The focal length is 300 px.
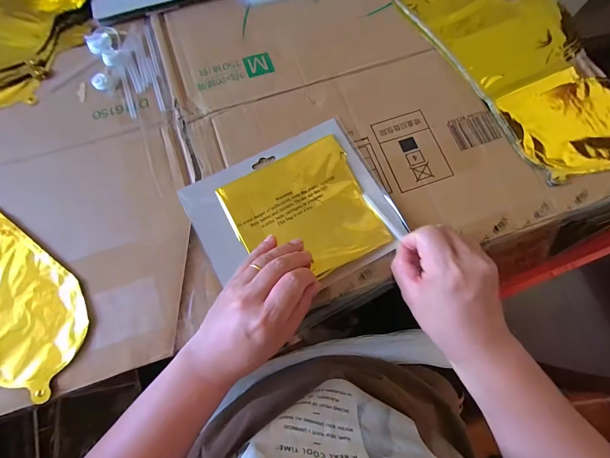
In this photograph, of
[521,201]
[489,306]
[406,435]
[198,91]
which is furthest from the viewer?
[198,91]

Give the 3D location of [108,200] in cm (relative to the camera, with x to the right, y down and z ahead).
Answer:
(-21.1, -3.1, 32.2)

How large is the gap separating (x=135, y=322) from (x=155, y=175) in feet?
0.511

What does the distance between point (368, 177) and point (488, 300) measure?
166 millimetres

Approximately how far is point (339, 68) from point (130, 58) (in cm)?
26.3

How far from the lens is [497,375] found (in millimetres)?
234

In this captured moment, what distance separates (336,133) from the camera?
0.345 metres

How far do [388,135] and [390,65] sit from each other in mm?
97

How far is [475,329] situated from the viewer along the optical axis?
22.6 cm

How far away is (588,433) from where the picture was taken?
236 millimetres

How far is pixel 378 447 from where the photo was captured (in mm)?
272

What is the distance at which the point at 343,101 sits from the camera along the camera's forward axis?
36.0 centimetres

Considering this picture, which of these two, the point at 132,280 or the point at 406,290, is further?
the point at 132,280

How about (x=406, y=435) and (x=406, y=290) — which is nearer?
(x=406, y=290)

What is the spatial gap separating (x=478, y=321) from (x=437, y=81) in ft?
0.957

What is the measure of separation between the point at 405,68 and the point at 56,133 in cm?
42.3

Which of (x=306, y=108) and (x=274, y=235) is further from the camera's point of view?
(x=306, y=108)

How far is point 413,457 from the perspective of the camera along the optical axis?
256mm

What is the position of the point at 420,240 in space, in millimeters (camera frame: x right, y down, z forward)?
(95, 10, 247)

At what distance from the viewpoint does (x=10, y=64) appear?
37.3 centimetres

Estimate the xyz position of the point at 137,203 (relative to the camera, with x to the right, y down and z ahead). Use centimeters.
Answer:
(-18.1, -2.8, 32.4)

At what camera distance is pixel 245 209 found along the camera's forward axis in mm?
319

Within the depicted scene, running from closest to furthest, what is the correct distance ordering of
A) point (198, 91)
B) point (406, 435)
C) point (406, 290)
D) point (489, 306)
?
point (489, 306) < point (406, 290) < point (406, 435) < point (198, 91)
